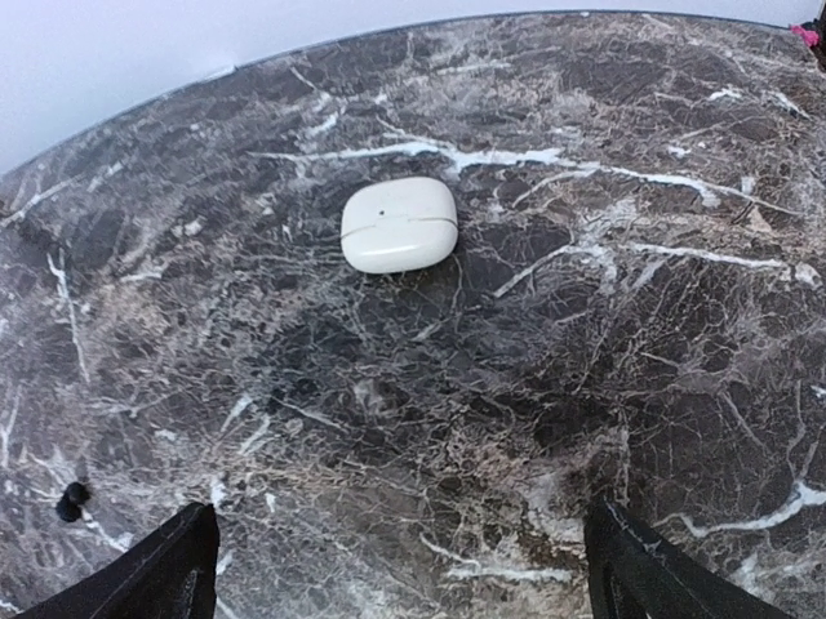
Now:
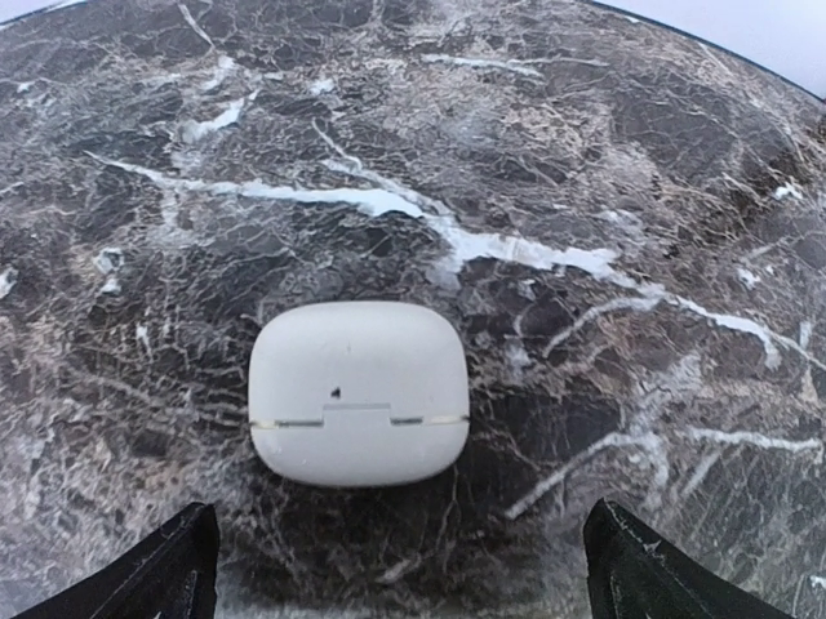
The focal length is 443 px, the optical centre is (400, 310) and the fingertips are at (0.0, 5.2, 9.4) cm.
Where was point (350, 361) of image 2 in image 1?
[388, 198]
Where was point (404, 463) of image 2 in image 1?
[417, 243]
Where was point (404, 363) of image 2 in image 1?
[415, 196]
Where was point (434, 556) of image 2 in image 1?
[449, 321]
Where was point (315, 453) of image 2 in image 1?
[371, 243]
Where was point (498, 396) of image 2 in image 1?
[485, 229]
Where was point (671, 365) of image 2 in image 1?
[609, 206]
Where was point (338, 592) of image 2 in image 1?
[389, 349]
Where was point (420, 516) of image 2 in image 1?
[439, 298]
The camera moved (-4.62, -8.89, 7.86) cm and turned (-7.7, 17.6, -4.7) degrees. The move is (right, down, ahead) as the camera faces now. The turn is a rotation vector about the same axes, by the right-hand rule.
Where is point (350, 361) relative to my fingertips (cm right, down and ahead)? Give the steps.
Match in image 1: (388, 198)
Lens distortion: small
Without the rotation = (388, 198) rotated by (7.7, -17.6, 4.7) degrees = (255, 117)
Shift in y = 117 - 361 = -244 px
Pixels from centre = 117 - 310 = -193 px
Depth = (focal length · move down - pixels from centre · move ahead) / shift = (443 · (-8.89) - (-193) · 7.86) / (-244) = (-3938.27 - (-1516.98)) / (-244) = -2421.29 / (-244) = 9.9 cm
Right of the camera = (x - centre x) · depth / focal length = (350 - 400) · 9.9 / 443 = -1.1 cm
Down from the camera = (y - centre y) · depth / focal length = (361 - 310) · 9.9 / 443 = 1.1 cm
Offset = (right, down, depth) - fingertips = (-1.1, 1.1, 9.9) - (0.0, 5.2, 9.4) = (-1.1, -4.1, 0.5) cm
Between the fingers? no
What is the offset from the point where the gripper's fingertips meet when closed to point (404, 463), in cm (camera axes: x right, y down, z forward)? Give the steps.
Match in image 1: (417, 243)
Lens distortion: small
Without the rotation = (417, 243) rotated by (7.7, -17.6, 4.7) degrees = (285, 172)
Shift in y = 172 - 463 = -291 px
Pixels from centre = 172 - 310 = -138 px
Depth = (focal length · move down - pixels from centre · move ahead) / shift = (443 · (-8.89) - (-138) · 7.86) / (-291) = (-3938.27 - (-1084.68)) / (-291) = -2853.59 / (-291) = 9.8 cm
Right of the camera = (x - centre x) · depth / focal length = (404 - 400) · 9.8 / 443 = 0.1 cm
Down from the camera = (y - centre y) · depth / focal length = (463 - 310) · 9.8 / 443 = 3.4 cm
Offset = (right, down, depth) - fingertips = (0.1, 3.4, 9.8) - (0.0, 5.2, 9.4) = (0.1, -1.8, 0.4) cm
Between the fingers? maybe
